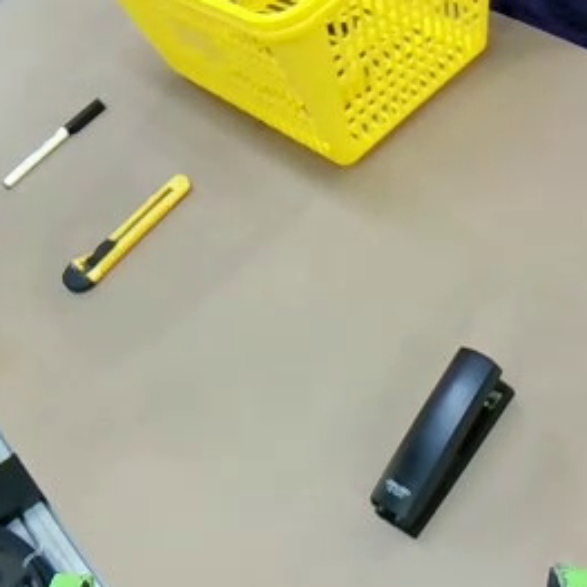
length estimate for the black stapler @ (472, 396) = 11.6 cm
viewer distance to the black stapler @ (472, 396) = 48.2 cm
